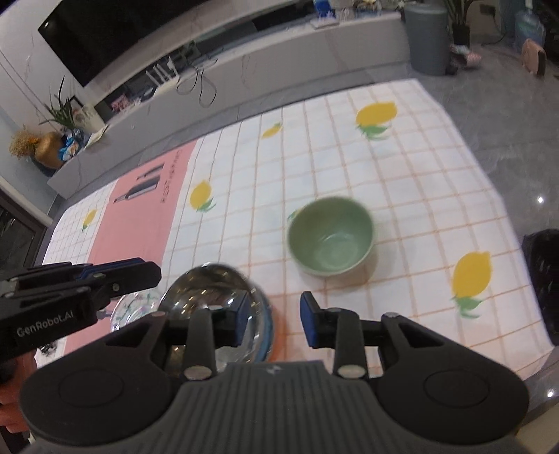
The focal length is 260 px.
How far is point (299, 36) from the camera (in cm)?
111.4
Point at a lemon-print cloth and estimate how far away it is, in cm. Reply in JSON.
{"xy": [435, 209], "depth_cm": 29.4}
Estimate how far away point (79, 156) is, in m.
1.637
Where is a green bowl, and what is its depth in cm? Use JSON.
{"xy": [331, 235], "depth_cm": 31.8}
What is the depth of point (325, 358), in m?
0.255
